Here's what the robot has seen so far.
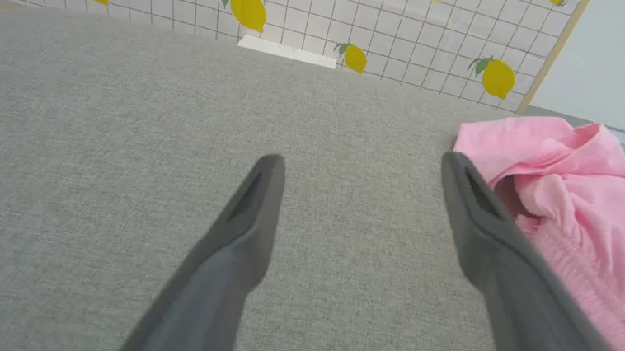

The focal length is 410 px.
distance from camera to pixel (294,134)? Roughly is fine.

It's 309 mm away.

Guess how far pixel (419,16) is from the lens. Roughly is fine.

Estimated at 823 mm.

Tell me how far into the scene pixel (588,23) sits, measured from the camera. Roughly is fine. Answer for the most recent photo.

Roughly 936 mm.

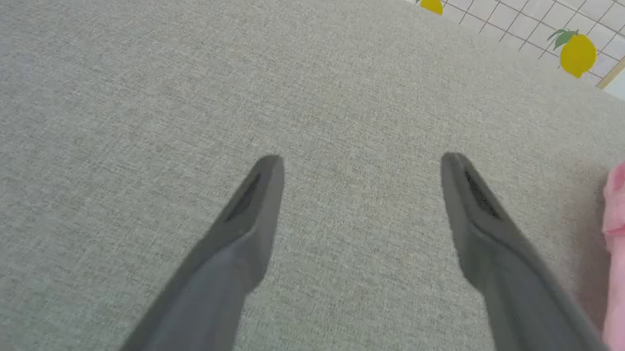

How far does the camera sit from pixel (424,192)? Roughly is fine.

218 mm.

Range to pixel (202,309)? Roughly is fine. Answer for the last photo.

78 mm or so.

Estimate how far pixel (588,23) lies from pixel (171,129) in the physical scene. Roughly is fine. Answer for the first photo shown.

About 1087 mm, straight-line.

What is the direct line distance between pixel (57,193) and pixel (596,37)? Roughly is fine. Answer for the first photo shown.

Around 1192 mm, point to point.

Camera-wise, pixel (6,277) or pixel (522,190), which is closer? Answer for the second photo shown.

Pixel (6,277).

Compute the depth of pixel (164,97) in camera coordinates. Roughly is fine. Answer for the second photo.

I'd estimate 216 mm.

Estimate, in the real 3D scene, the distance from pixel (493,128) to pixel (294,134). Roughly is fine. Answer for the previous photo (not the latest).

Best guess: 168 mm.

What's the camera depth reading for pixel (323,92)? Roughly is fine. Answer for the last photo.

It's roughly 247 mm from the lens.

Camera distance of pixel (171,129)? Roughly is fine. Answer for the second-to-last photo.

About 288 mm from the camera.

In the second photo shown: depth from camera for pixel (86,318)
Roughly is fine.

About 150 mm from the camera.

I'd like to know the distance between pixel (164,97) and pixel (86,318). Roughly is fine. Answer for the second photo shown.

~113 mm

